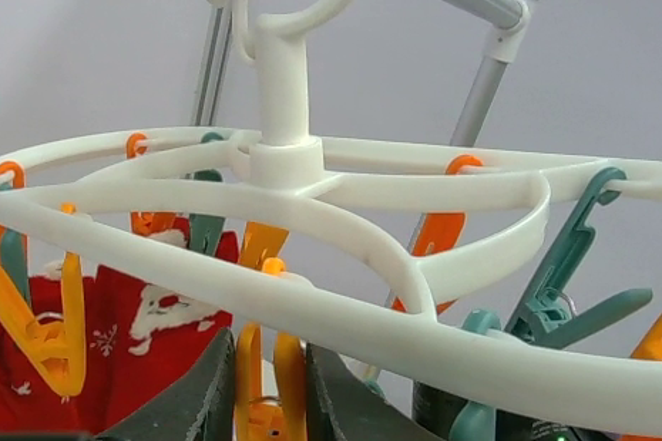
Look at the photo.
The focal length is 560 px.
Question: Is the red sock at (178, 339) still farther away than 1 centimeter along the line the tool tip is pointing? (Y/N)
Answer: Y.

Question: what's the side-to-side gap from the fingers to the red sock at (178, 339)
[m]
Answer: 0.031 left

